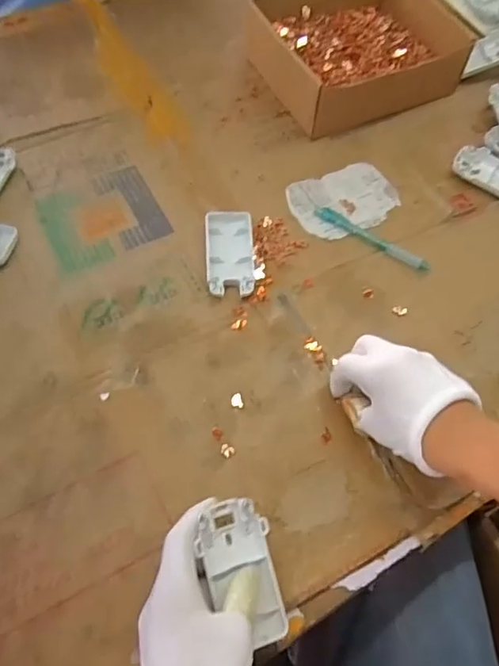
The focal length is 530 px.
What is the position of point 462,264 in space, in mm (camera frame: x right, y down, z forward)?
(215, -69, 537)

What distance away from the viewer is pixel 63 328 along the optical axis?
47.6 cm

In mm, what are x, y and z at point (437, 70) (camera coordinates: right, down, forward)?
(213, -298, 604)

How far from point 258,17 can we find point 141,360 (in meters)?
0.405

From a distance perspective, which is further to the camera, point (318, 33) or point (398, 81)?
point (318, 33)

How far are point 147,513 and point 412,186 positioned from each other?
1.404ft

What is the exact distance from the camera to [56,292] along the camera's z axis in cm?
49.0

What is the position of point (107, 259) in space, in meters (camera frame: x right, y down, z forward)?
(-0.137, -0.070, 0.512)

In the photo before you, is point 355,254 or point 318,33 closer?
point 355,254

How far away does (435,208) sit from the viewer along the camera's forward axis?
1.864 ft

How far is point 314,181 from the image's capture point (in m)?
0.577

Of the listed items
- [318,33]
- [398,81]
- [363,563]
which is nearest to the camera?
[363,563]

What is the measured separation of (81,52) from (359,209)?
0.393 m

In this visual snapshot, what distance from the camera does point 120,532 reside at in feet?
1.338

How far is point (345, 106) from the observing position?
571mm

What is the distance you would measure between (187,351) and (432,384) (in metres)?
0.210

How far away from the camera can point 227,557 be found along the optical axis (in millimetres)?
375

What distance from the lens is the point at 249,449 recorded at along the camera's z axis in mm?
442

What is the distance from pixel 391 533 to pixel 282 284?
0.782 feet

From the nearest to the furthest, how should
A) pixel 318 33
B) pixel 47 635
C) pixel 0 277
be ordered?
pixel 47 635 → pixel 0 277 → pixel 318 33

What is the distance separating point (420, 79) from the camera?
0.597 metres

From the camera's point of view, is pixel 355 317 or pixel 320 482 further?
pixel 355 317

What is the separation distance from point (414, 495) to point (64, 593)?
278 millimetres
